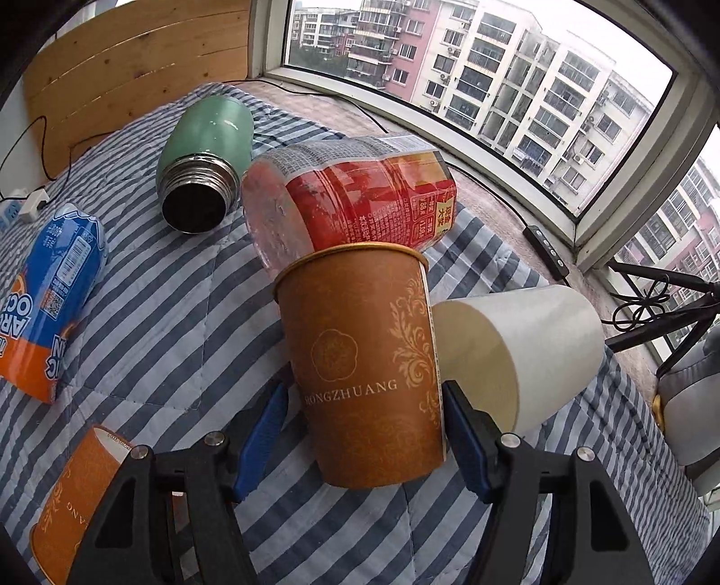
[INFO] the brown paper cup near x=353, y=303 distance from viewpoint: 3.6 inches
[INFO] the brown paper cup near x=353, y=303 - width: 2.1 inches
